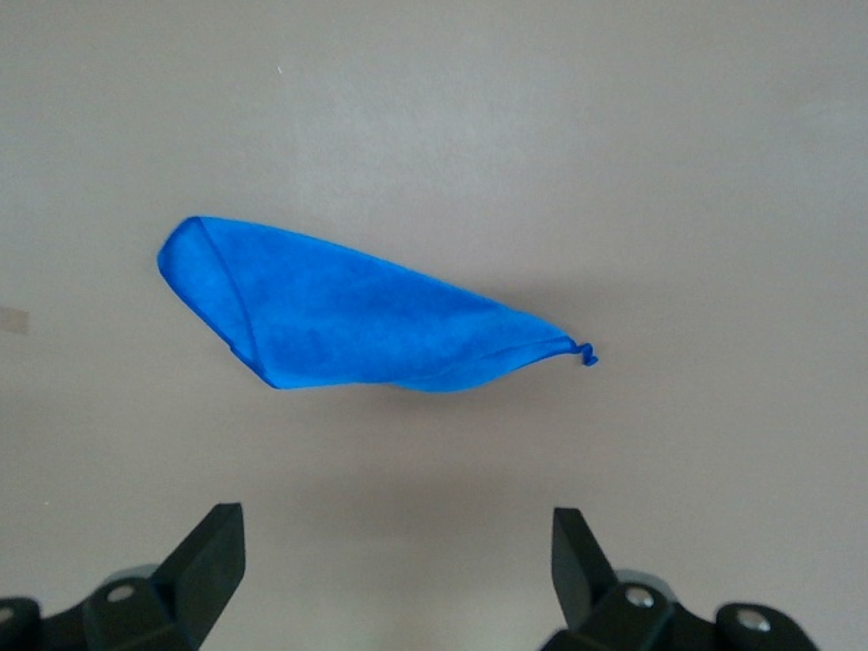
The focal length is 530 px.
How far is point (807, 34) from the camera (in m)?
0.445
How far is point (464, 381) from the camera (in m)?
0.497
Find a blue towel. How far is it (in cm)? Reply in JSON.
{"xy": [315, 312], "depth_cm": 48.4}
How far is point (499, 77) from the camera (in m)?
0.450
